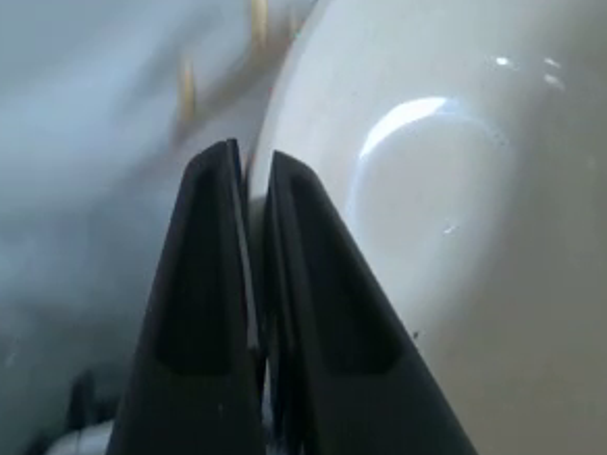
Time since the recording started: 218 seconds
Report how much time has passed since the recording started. 218 seconds have passed since the recording started.
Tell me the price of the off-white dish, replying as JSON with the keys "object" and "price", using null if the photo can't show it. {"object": "off-white dish", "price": null}
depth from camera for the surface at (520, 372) 0.178 m
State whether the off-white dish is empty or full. The visible part of the dish looks empty, apart from a tiny dark speck.
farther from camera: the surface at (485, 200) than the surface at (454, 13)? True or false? true
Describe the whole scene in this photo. A dark two-fingered gripper reaches in from the bottom of the view, with its tips at the rim of a glossy, off-white round dish on the right. The left side is a blurry bluish-grey area with a few small tan, stick-like shapes near the top. Bright reflections shine on the dish's surface.
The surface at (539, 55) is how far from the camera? 0.167 m
